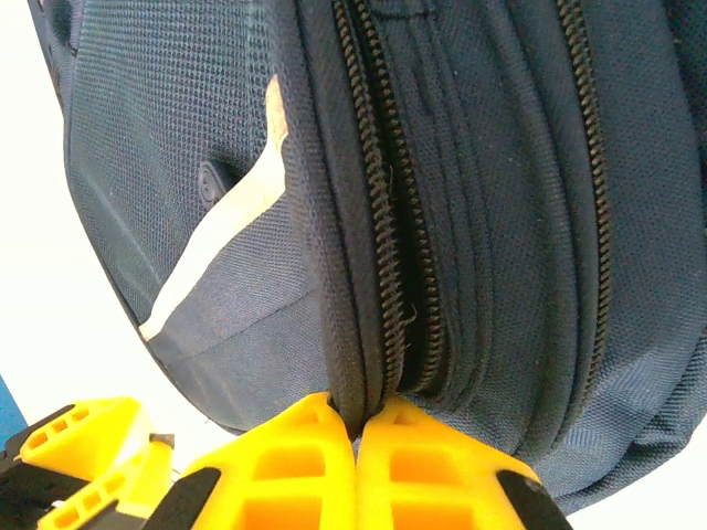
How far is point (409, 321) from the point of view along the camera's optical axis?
0.095 meters

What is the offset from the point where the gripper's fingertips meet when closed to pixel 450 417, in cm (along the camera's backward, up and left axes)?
(-1.7, -0.6, -2.4)

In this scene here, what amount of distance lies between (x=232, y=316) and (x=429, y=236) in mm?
86

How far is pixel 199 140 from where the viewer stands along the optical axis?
0.390 ft

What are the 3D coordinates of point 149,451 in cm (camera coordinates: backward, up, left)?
(-23.9, -10.5, 11.1)

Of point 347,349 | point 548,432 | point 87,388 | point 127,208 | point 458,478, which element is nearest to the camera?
point 458,478

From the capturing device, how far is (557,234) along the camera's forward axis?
0.096 metres

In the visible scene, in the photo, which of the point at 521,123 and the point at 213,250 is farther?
the point at 213,250

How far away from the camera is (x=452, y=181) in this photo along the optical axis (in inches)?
3.51

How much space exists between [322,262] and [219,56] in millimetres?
57

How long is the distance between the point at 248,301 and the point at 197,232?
28 mm

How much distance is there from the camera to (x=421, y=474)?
0.236 ft

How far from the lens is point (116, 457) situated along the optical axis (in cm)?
28.1

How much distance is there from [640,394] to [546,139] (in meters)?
0.078

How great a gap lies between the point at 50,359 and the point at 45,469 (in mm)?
490

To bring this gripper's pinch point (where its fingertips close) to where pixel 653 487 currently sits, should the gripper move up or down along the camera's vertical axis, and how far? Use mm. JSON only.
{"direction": "down", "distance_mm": 64}

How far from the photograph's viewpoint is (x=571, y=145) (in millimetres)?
91

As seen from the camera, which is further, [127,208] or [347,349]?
[127,208]

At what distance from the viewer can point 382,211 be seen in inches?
3.26

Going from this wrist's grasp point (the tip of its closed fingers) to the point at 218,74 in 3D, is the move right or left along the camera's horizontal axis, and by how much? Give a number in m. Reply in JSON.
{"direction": "left", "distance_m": 0.033}

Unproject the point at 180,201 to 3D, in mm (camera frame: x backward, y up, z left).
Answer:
(-137, 20, 54)

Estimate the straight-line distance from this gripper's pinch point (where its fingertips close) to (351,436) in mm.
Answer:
17

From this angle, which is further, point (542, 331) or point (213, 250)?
point (213, 250)

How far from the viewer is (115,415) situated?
275mm

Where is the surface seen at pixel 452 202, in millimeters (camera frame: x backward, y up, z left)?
(-90, 13, -21)

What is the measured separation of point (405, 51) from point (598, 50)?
0.041 meters

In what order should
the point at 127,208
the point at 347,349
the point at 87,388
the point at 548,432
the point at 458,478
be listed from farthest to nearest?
the point at 87,388 > the point at 127,208 > the point at 548,432 > the point at 347,349 > the point at 458,478
